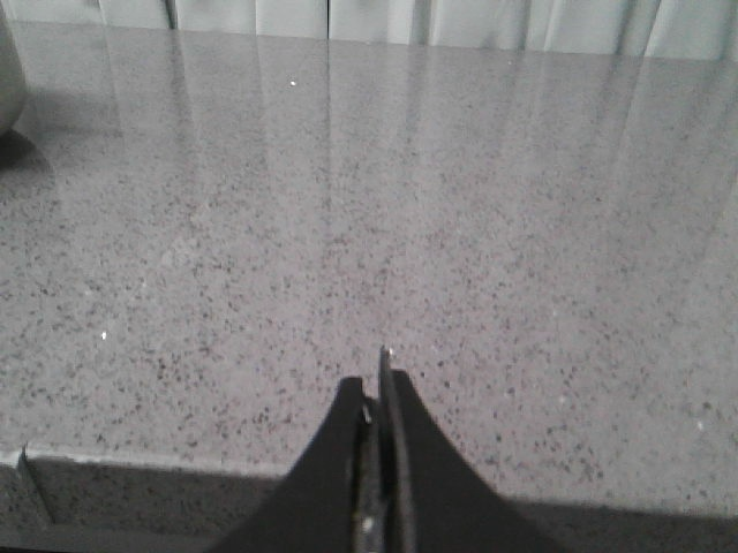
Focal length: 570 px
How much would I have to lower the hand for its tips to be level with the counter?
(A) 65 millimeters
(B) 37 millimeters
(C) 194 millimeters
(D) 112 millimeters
(A)
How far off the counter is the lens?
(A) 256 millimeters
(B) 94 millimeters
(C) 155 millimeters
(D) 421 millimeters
(C)
